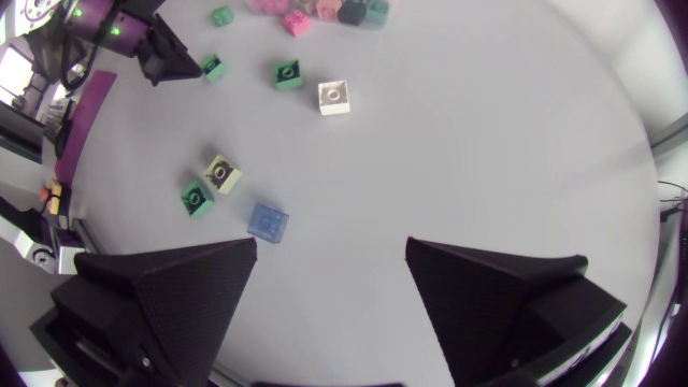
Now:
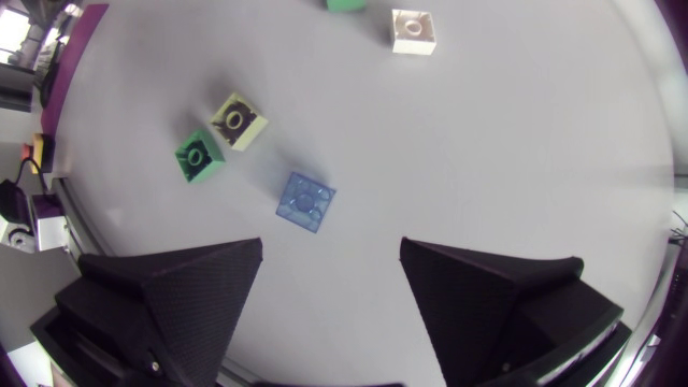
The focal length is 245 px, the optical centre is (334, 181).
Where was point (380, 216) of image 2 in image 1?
[321, 230]
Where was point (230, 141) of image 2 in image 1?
[217, 186]
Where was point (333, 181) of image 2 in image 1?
[287, 209]
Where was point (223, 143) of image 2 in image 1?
[213, 188]
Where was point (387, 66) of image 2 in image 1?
[320, 125]
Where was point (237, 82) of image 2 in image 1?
[220, 146]
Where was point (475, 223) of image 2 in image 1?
[398, 228]
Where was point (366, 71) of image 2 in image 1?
[304, 131]
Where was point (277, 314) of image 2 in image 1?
[256, 314]
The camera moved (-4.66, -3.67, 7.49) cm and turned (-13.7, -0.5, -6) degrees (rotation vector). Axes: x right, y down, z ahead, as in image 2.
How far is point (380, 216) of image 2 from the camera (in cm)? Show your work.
Same point in image 1: (321, 230)
Lens distortion: small
Corrected for the turn = (321, 230) rotated by (13.7, 0.5, 6) degrees = (321, 169)
Shift in x = 321 - 380 = -59 px
Pixels from centre = 321 - 334 = -13 px
Depth = (focal length * move right - pixels from centre * move ahead) / shift = (245 * (-4.66) - (-13) * 7.49) / (-59) = (-1141.7 - (-97.37)) / (-59) = -1044.33 / (-59) = 17.7 cm
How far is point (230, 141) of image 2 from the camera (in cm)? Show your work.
Same point in image 1: (217, 186)
Lens distortion: too large to triangulate
Depth ≈ 16.6 cm
